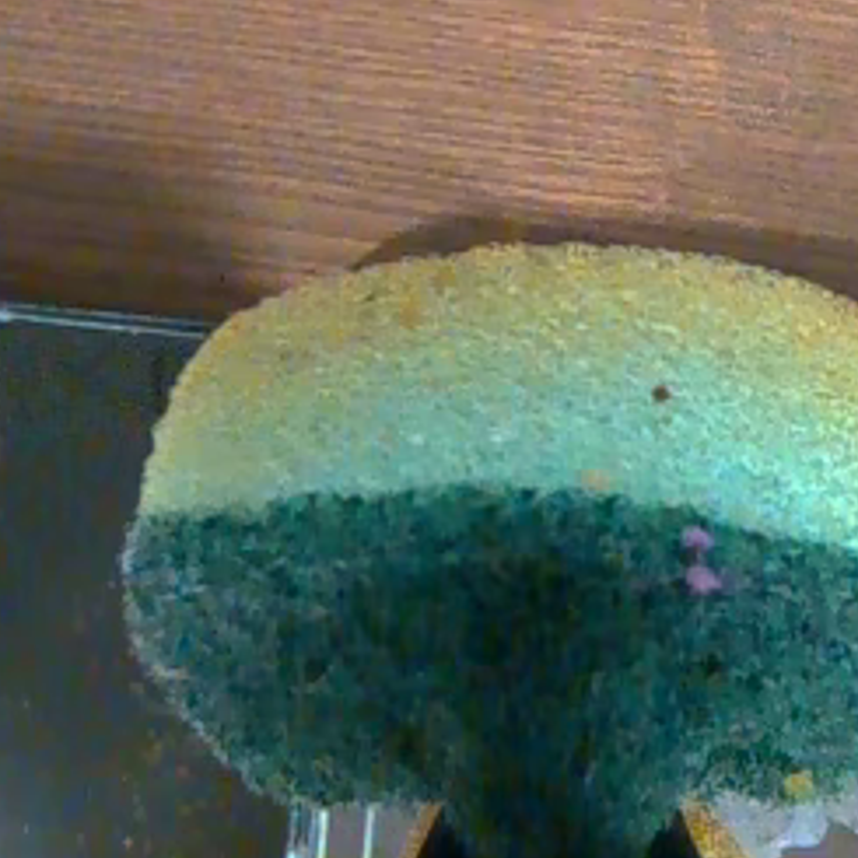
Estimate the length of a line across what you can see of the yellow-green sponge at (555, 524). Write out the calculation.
Real size ≈ 4.1 cm
Endpoints: (427, 260), (691, 801)
Size in pixels = √((691 − 427)² + (801 − 260)²) = 602 px
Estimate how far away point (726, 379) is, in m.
0.070
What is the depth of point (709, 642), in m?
0.071
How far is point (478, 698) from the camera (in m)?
0.072
